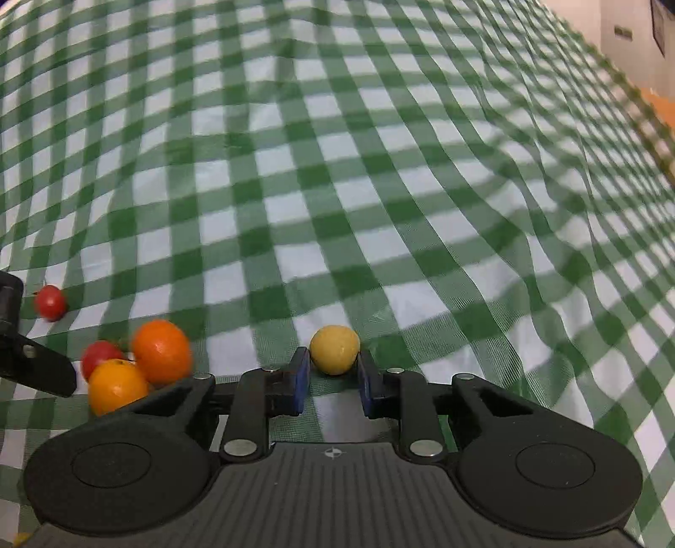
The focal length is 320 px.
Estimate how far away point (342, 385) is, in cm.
14.8
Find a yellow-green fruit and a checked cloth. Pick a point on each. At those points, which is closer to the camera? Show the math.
Yellow-green fruit: at (333, 347), depth ≈ 14.0 cm
Checked cloth: at (448, 181), depth ≈ 26.6 cm
Comparison: 14.0 < 26.6
Answer: yellow-green fruit
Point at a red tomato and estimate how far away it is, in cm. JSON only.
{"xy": [101, 350], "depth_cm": 15.3}
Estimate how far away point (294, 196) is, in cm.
25.8
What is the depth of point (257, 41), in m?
0.276
